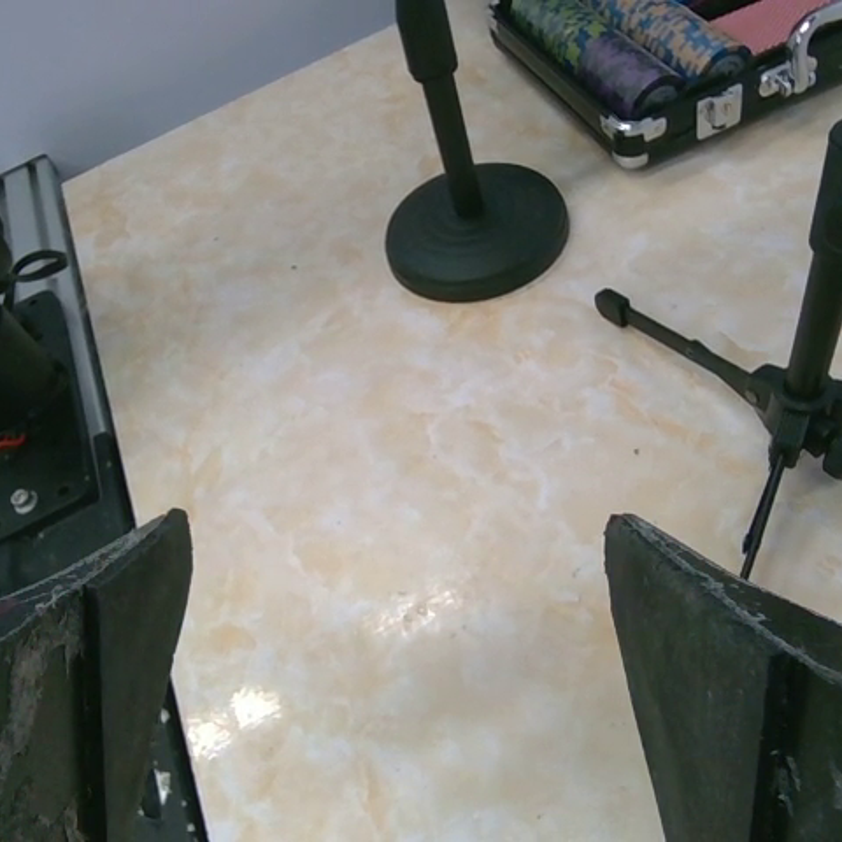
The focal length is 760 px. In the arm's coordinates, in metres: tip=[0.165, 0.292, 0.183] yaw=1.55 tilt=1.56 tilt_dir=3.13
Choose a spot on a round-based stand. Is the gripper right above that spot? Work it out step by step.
Round-based stand: at (462, 258)
Spot straight below the gripper: (510, 774)
Offset right in the picture ≈ -0.004 m
Offset up in the picture ≈ 0.268 m
Picture right, in the arm's axes = (cos(yaw), sin(yaw)) = (cos(1.55), sin(1.55)) = (0.021, 1.000)
Picture up, in the arm's axes = (-sin(yaw), cos(yaw)) = (-1.000, 0.021)
Move = offset right × picture right + offset up × picture up = -0.004 × (0.021, 1.000) + 0.268 × (-1.000, 0.021) = (-0.268, 0.002) m
Goal = tip + move = (0.165, 0.292) + (-0.268, 0.002) = (-0.103, 0.294) m
Distance to move = √((-0.268)² + 0.002²) = 0.268 m
Lined up (within 0.02 m)? 0.268 ≥ 0.02, so no
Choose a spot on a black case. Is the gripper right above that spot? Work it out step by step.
Black case: at (807, 65)
Spot straight below the gripper: (510, 774)
Offset right in the picture ≈ 0.204 m
Offset up in the picture ≈ 0.349 m
Picture right, in the arm's axes = (cos(yaw), sin(yaw)) = (cos(1.55), sin(1.55)) = (0.021, 1.000)
Picture up, in the arm's axes = (-sin(yaw), cos(yaw)) = (-1.000, 0.021)
Move = offset right × picture right + offset up × picture up = 0.204 × (0.021, 1.000) + 0.349 × (-1.000, 0.021) = (-0.345, 0.211) m
Goal = tip + move = (0.165, 0.292) + (-0.345, 0.211) = (-0.180, 0.503) m
Distance to move = √((-0.345)² + 0.211²) = 0.404 m
Lined up (within 0.02 m)? 0.404 ≥ 0.02, so no
